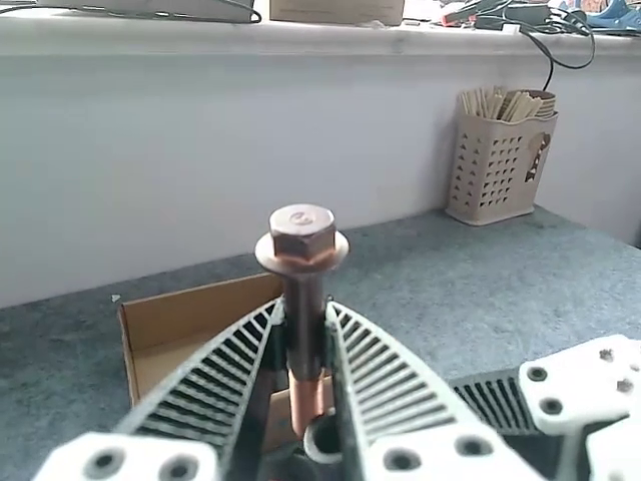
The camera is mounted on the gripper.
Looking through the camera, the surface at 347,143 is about 59 cm away.
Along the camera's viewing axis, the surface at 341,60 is 54 cm out.
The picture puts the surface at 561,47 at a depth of 66 cm.
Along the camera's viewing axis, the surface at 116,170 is 46 cm out.
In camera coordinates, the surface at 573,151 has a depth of 84 cm.
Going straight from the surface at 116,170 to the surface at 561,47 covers 63 cm.
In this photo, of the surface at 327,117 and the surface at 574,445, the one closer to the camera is the surface at 574,445.
